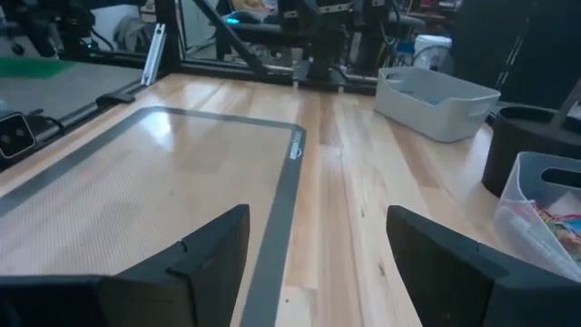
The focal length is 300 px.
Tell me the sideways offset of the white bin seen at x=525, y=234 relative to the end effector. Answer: 217 millimeters to the right.
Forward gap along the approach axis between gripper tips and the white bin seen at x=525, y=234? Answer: Looks like 146 millimeters.
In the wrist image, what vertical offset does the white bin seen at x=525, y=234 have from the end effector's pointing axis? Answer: Estimate: 107 millimeters down.
